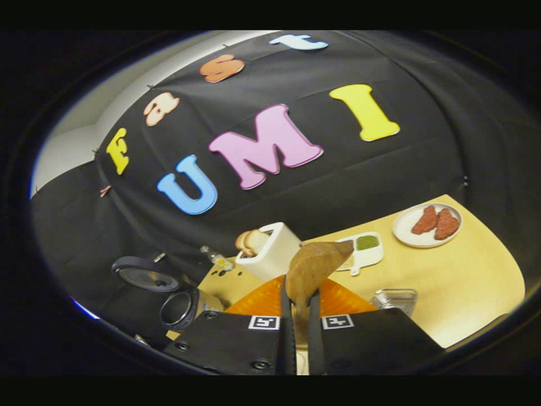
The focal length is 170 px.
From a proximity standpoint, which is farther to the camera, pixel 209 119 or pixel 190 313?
pixel 209 119

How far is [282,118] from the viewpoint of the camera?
477 millimetres

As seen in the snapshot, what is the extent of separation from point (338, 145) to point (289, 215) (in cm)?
34.8

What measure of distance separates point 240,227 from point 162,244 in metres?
0.649

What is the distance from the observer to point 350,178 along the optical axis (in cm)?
52.8

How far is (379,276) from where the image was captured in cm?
28.5

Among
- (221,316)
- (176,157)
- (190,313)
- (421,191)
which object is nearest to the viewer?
(221,316)

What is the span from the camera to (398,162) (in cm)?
44.3

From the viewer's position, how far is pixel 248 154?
571mm

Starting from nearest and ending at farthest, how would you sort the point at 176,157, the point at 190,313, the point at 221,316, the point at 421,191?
1. the point at 221,316
2. the point at 190,313
3. the point at 421,191
4. the point at 176,157

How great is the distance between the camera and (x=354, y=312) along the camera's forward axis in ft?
0.218

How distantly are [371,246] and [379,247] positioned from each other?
0.088 ft

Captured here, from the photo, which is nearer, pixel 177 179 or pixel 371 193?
pixel 371 193

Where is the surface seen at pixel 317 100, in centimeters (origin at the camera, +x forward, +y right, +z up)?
(41.6, 12.5, 36.7)

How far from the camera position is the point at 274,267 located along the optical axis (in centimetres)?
43.9

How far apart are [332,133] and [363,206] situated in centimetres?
31.9

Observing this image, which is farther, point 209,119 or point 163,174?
point 163,174

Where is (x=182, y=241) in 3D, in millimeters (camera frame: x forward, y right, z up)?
(940, -567, -256)

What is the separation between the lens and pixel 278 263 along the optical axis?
452 millimetres

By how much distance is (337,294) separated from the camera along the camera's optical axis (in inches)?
3.59

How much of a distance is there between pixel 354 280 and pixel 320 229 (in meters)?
0.352

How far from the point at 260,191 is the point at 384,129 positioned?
510 mm

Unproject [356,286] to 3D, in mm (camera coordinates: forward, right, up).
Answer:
(301, 187, -212)
